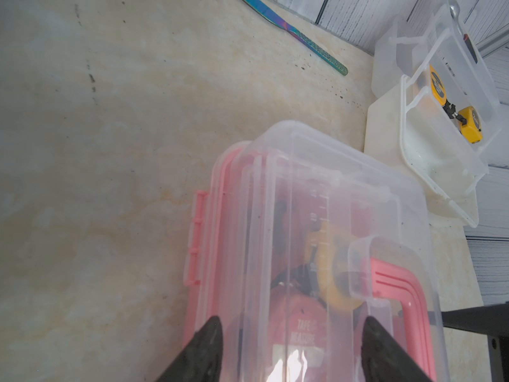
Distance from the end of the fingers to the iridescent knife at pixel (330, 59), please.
Roughly 369 millimeters.
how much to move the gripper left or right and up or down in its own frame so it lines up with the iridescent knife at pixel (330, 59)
Right: 74 millimeters, up: 123 millimeters.
